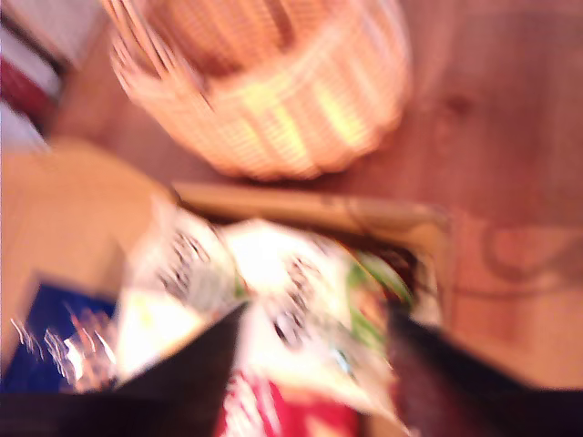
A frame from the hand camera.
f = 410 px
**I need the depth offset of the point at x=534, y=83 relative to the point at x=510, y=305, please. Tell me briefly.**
5.3 cm farther.

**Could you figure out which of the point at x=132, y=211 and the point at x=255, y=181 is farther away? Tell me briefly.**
Probably the point at x=255, y=181.

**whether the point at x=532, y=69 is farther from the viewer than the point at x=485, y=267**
yes

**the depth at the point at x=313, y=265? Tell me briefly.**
Looks like 26.4 cm.

